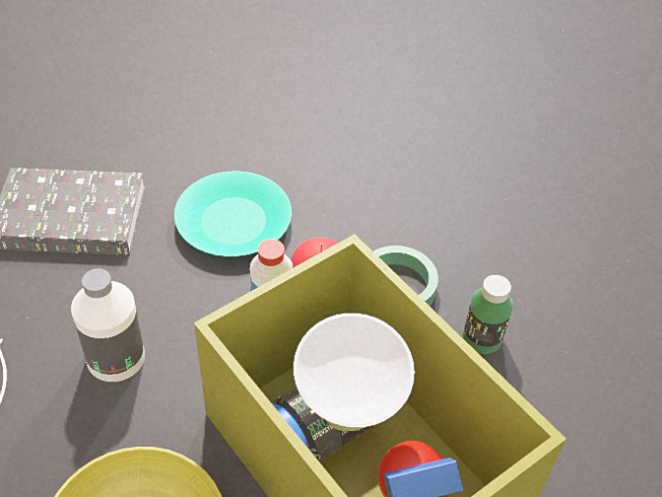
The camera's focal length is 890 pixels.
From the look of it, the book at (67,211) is 1.147m from the camera.
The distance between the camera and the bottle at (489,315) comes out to 1.005m.
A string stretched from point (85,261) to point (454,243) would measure 0.479m.
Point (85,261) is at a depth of 1.127m.
